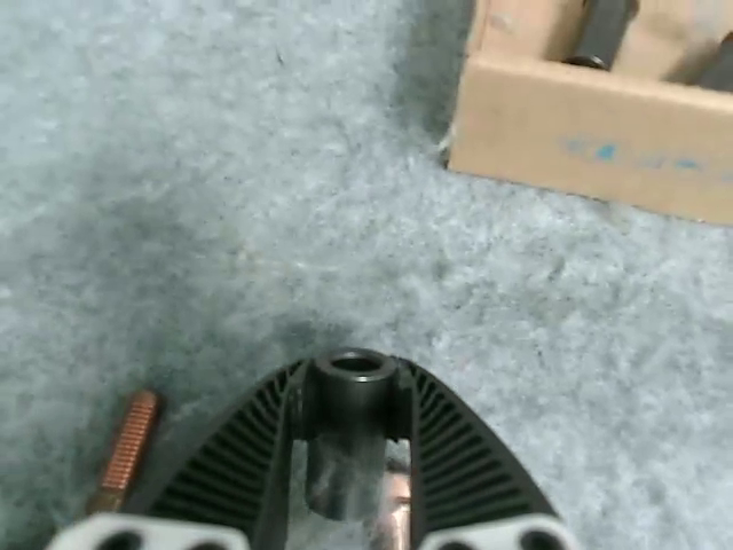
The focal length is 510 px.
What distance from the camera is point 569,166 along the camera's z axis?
0.157m

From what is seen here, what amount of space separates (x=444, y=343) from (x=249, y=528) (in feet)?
0.296

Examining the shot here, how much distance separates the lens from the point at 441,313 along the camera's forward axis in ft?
0.527

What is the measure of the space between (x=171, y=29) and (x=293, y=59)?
0.055 metres

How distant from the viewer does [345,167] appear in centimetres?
18.4

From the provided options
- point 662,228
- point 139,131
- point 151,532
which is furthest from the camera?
point 139,131

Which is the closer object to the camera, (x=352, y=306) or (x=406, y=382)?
(x=406, y=382)

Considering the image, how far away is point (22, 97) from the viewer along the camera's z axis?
201 millimetres

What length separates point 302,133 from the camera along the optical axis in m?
0.190

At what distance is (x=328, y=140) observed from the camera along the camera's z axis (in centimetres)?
18.8

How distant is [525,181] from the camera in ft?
0.561

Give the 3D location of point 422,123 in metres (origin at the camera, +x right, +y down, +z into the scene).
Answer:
(0.015, -0.056, 0.190)

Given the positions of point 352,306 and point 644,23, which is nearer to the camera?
point 352,306

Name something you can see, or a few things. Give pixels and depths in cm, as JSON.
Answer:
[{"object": "sleeve", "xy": [349, 379], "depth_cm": 11.0}]

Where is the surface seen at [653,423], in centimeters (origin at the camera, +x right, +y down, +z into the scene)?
(7.7, 4.2, 14.6)

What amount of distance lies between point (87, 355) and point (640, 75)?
8.41 inches

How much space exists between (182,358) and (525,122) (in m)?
0.123

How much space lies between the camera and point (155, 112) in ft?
0.642
